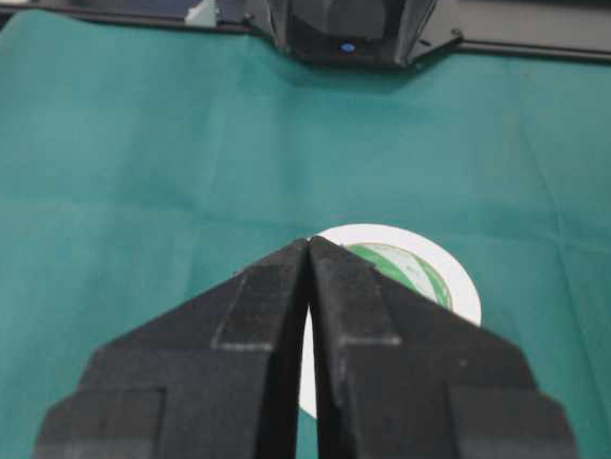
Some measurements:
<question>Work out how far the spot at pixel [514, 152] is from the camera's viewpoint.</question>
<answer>51.3 centimeters.</answer>
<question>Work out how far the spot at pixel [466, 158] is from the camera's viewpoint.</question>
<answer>50.7 centimeters.</answer>
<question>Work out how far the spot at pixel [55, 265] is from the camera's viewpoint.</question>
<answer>42.3 centimeters.</answer>
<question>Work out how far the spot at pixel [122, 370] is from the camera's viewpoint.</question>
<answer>7.7 centimeters.</answer>
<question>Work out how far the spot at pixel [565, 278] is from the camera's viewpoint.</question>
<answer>42.4 centimeters.</answer>
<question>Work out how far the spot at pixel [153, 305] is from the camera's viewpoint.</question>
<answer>40.2 centimeters.</answer>
